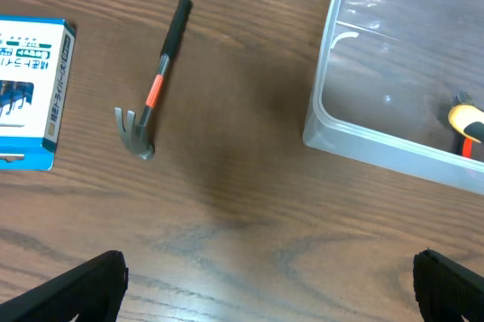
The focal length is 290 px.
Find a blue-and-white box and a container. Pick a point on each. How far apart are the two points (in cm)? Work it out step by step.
Blue-and-white box: at (27, 42), depth ≈ 27.8 cm
Container: at (413, 50), depth ≈ 35.3 cm
Difference across the image ≈ 40.6 cm
Depth difference = 35.3 − 27.8 = 7.5 cm
Distance = √(difference across the image² + depth difference²) = √(40.6² + 7.5²) = 41.3 cm
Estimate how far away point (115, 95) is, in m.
0.30
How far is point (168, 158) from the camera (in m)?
0.29
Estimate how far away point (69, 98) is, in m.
0.29
